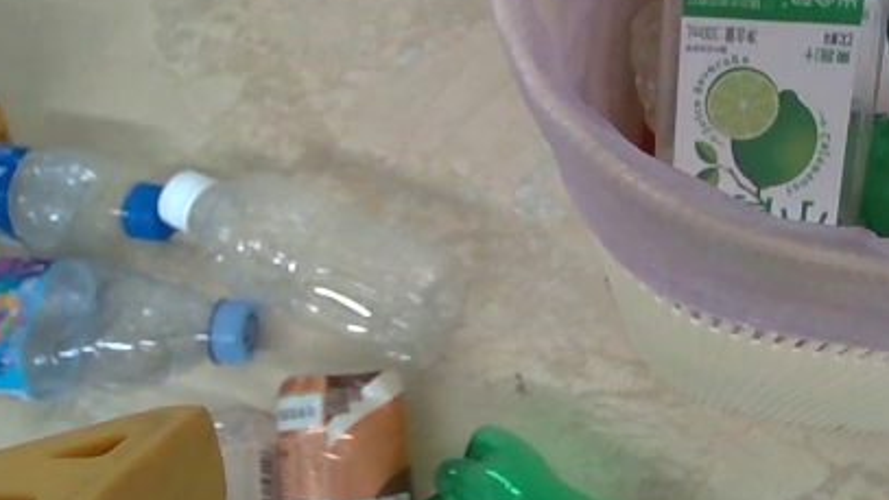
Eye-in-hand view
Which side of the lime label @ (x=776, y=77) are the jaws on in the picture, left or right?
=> left
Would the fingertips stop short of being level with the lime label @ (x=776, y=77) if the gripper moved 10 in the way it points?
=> no
